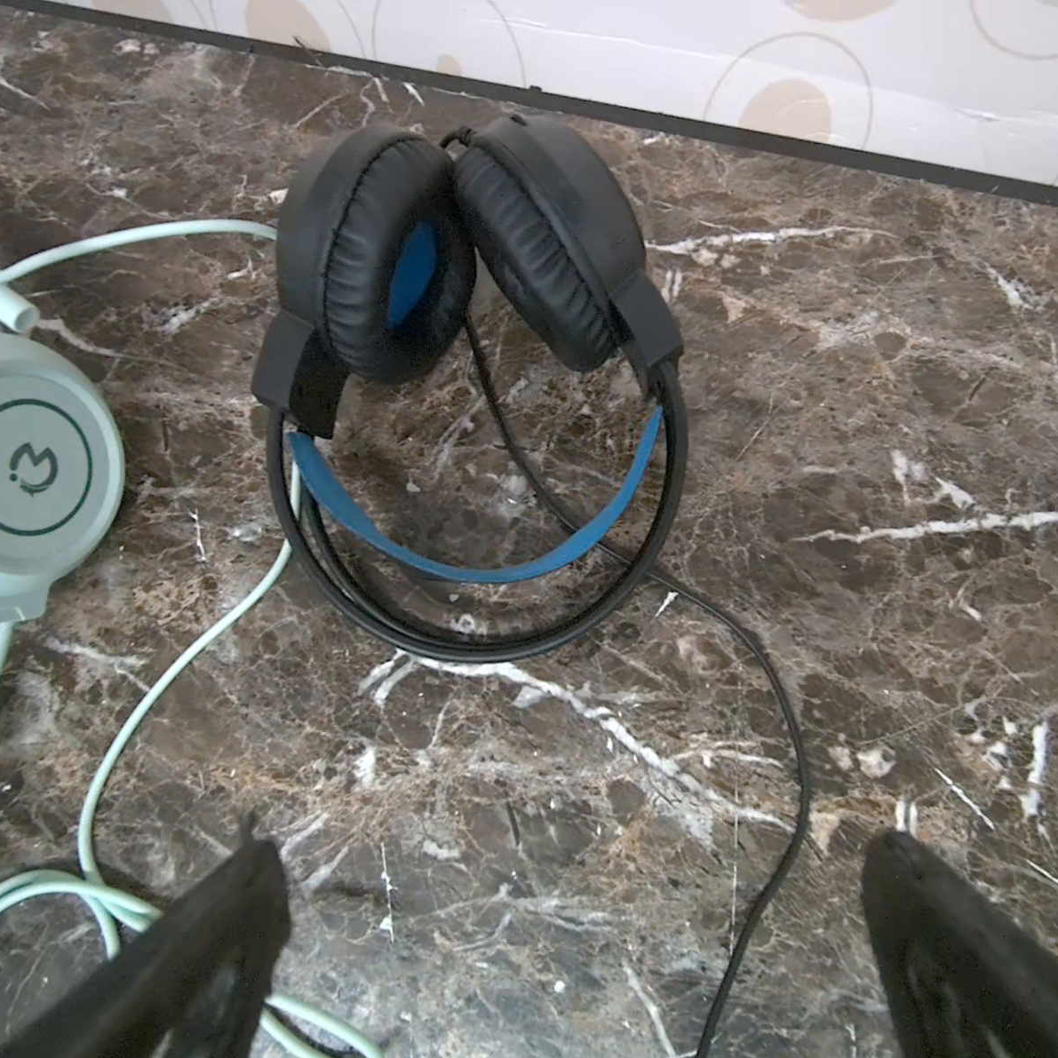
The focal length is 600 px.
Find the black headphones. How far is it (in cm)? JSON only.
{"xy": [387, 219], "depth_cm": 22.7}
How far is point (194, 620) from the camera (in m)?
0.28
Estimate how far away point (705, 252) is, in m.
0.34
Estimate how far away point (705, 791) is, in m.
0.26
